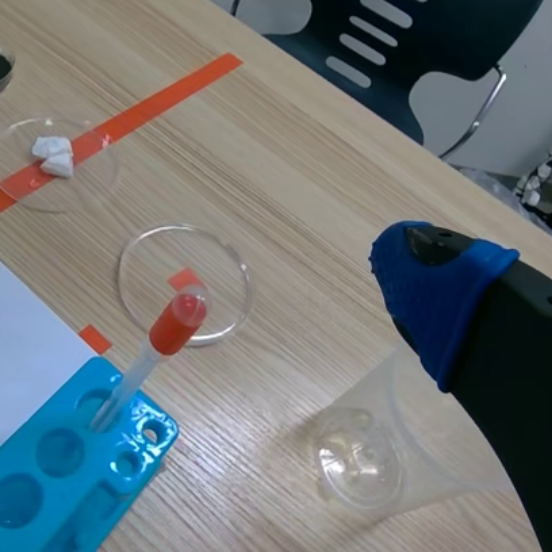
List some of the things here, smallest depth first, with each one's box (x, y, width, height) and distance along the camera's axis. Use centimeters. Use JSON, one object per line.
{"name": "clear plastic cup", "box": [314, 346, 197, 175], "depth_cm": 25.3}
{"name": "clear petri dish", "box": [314, 407, 89, 104], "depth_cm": 29.6}
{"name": "clear petri dish", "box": [118, 225, 135, 121], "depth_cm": 35.9}
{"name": "white chunk", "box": [41, 152, 32, 27], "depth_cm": 37.0}
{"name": "white chunk", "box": [31, 137, 41, 23], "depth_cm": 37.4}

